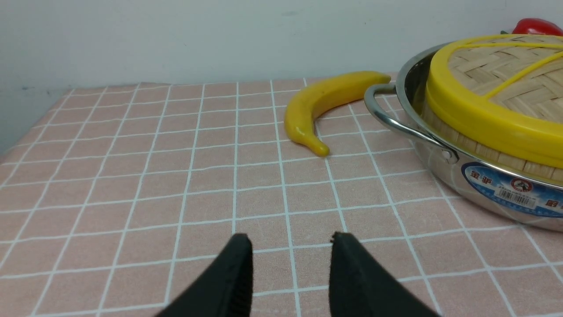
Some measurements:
Measure the straight-line distance from the pot seen at (484, 176) to the point at (402, 77). Use millimeters. Format: JSON
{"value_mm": 111}
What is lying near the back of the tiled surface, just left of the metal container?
A yellow banana
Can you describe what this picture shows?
A robot gripper's dark fingers reach over a tiled counter with a banana lying beside a round metal container that has something yellow-rimmed in it.
How distant is the point at (144, 226) from the point at (26, 204) (millimeters)? Format: JSON
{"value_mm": 109}
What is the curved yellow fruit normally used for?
Eating
Which is nearest the camera out of the point at (144, 226) and the pot seen at (484, 176)? Format: JSON
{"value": "pot seen at (484, 176)"}
What distance separates the point at (433, 34) from the point at (73, 237) (millimeters)? Format: JSON
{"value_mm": 440}
